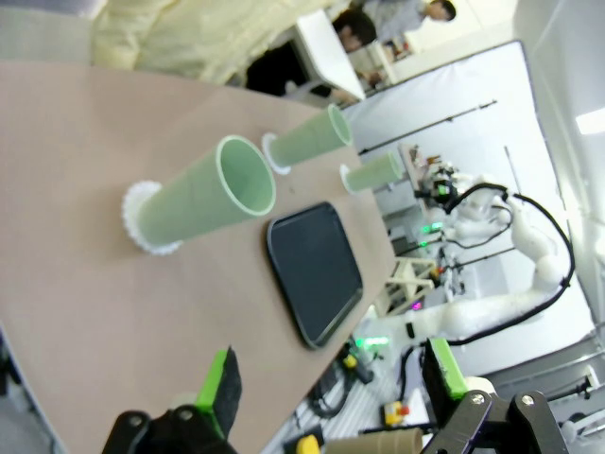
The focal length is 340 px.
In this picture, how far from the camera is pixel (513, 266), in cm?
~244.8 cm.
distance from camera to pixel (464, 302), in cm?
~102.7 cm.
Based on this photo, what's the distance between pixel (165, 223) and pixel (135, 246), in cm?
~5.5 cm.
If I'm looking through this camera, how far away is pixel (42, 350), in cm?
~24.7 cm.
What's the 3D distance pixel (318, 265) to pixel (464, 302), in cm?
~59.5 cm.
